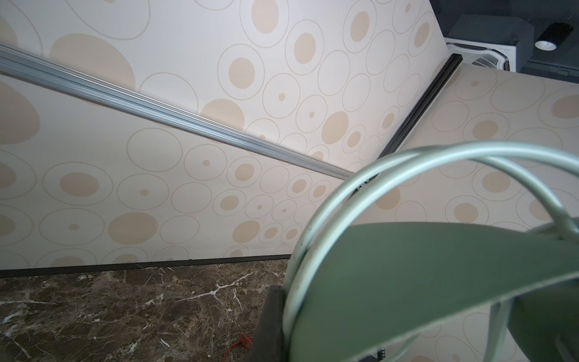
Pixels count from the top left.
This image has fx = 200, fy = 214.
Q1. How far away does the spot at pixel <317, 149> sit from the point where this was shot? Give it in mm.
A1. The depth is 670 mm.

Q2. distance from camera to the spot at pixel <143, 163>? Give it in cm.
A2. The depth is 45.6 cm.

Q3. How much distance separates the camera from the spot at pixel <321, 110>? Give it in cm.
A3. About 58.8 cm.

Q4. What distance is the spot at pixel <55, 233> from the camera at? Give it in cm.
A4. The depth is 44.8 cm.

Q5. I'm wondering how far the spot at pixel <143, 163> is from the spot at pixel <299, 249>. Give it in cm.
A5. I'd say 49.7 cm.

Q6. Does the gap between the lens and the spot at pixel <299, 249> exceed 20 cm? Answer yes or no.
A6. No

